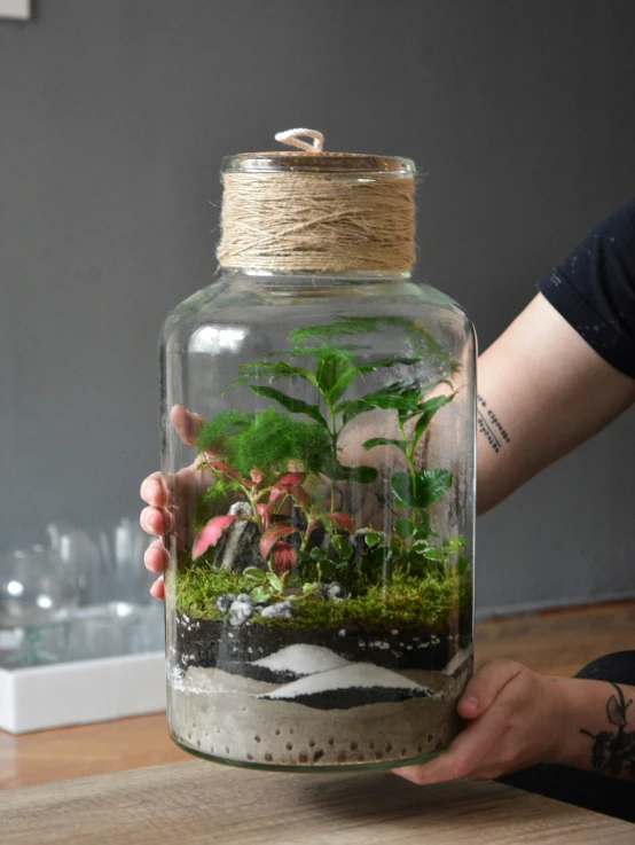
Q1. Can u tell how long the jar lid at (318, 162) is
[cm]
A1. About 11.0 centimeters, I think.

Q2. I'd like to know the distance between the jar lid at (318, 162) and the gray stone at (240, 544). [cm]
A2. Estimated: 22.3 centimeters.

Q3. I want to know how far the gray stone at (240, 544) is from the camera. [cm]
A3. 102.6 centimeters.

